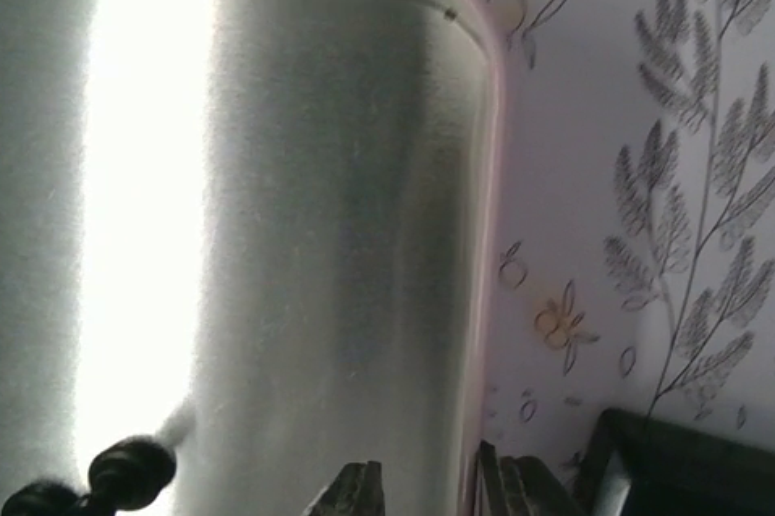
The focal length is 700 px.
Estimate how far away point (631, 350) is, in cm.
14.5
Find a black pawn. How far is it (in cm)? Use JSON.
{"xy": [130, 473], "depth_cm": 14.7}
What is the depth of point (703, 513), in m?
0.13
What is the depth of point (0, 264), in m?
0.14
